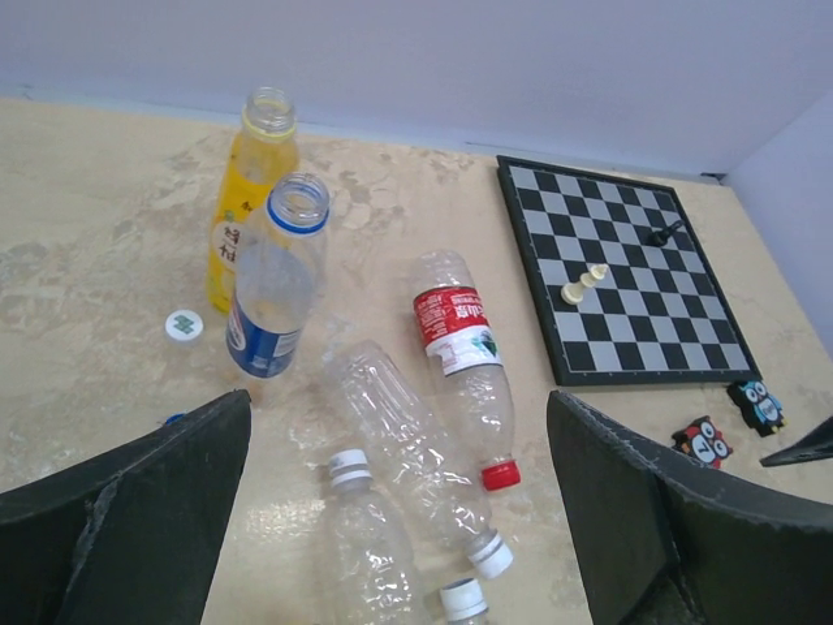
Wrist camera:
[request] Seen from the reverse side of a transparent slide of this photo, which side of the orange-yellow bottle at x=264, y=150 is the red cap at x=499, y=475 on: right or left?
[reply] Left
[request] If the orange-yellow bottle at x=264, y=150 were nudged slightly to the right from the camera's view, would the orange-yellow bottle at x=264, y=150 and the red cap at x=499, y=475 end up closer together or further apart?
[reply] Closer together
